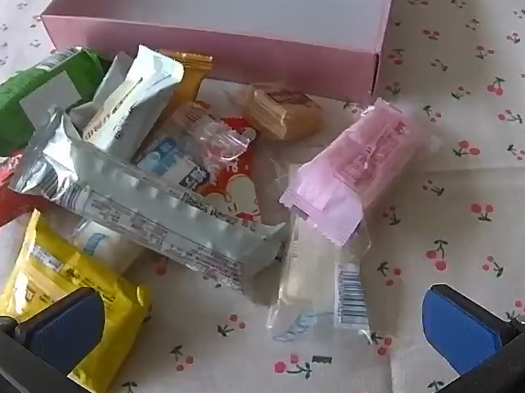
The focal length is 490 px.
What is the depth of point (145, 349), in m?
0.232
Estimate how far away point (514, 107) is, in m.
0.299
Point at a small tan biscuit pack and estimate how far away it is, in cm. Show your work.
Position in the image: (285, 111)
Opposite edges: (240, 99), (320, 129)
Size in pixels = √((320 − 240)² + (129 − 99)²) = 85 px
Real size ≈ 5.1 cm
Depth = focal length × real size / size in pixels = 490 × 5.1 / 85 = 29.4 cm
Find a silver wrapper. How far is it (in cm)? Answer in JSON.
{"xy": [158, 206], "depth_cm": 22.6}
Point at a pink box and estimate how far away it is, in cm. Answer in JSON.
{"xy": [210, 42], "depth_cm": 30.1}
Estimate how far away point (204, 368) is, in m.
0.225
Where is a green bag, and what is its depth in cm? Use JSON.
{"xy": [33, 101], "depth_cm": 27.6}
